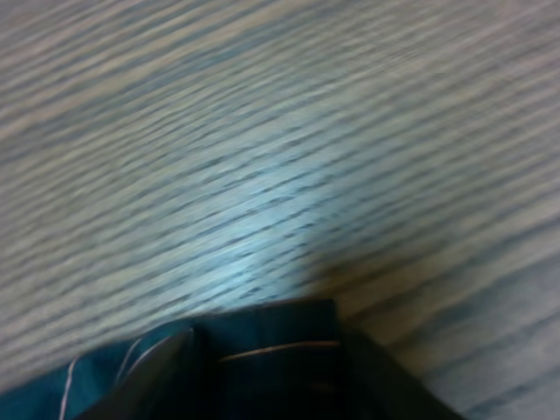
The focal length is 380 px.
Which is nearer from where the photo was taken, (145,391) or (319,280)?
(145,391)

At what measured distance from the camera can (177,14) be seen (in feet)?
0.39

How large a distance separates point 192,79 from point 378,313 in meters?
0.09

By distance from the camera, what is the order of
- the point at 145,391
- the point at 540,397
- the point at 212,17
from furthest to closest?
the point at 212,17
the point at 540,397
the point at 145,391

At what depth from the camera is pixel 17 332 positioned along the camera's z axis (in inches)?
4.29

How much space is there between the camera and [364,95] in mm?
109

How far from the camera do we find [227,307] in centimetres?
10.4

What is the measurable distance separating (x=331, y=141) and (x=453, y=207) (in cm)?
3.7

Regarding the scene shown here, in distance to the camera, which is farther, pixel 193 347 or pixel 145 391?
pixel 193 347

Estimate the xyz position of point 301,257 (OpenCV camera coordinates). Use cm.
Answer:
(0.6, 1.3, 10.4)

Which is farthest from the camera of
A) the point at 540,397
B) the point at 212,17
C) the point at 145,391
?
the point at 212,17

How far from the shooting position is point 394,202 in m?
0.10

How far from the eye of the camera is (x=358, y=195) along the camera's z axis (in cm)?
10.5

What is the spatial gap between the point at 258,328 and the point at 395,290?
0.123ft

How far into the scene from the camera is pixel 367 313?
0.328ft

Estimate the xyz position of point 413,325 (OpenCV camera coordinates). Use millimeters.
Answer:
(34, 29, 98)

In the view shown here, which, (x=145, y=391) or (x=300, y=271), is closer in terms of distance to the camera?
(x=145, y=391)

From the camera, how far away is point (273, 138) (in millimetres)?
110

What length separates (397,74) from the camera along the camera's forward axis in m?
0.11

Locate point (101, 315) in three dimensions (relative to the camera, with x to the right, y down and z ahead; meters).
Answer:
(-0.051, 0.030, 0.107)

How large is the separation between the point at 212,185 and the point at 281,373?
54 mm

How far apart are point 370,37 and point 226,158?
5.5cm

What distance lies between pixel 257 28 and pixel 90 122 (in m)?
0.06
